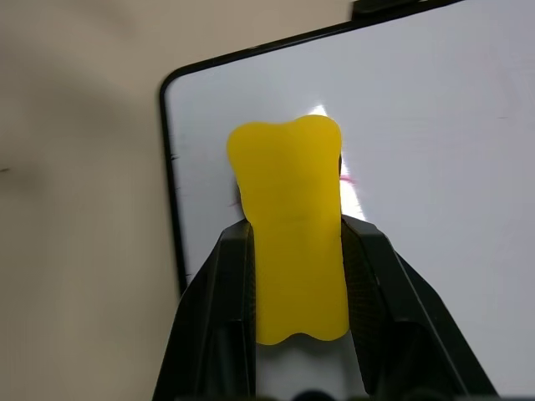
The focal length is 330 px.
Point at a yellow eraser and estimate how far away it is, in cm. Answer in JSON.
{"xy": [291, 219], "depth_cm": 9.3}
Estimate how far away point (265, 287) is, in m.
0.09
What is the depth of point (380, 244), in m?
0.08
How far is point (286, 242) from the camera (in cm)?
9.2
